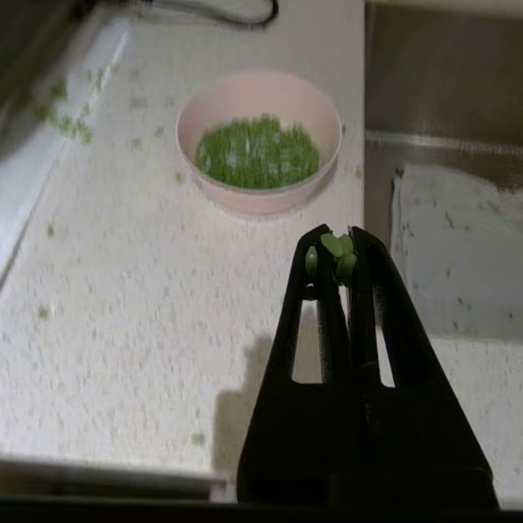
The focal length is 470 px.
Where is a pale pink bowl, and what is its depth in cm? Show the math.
Position in the image: (247, 95)
Edge pixels: (185, 162), (340, 121)
Size in the image = sqrt((340 - 185)^2 + (162 - 121)^2) = 160 px
Physical size ≈ 11.6 cm
Depth = focal length * physical size / size in the image = 470 * 11.6 / 160 = 34.1 cm
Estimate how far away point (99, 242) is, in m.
0.327
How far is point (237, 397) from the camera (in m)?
0.281
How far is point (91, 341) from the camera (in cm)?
29.3
